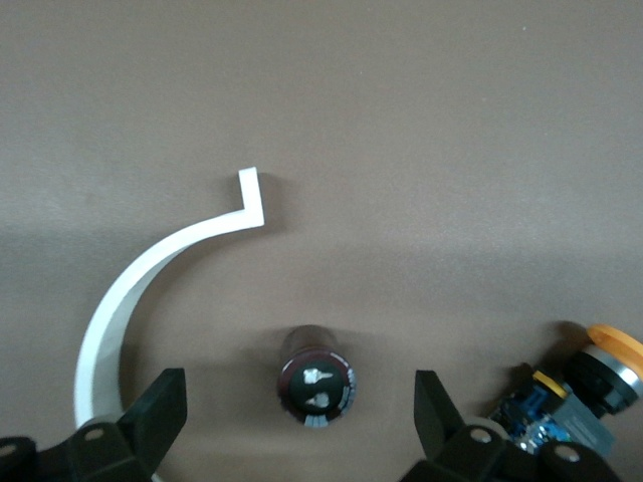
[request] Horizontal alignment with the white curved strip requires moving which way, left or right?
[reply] Left
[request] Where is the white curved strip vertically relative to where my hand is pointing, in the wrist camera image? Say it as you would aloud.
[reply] Up four centimetres
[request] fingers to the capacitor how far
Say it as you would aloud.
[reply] Two centimetres
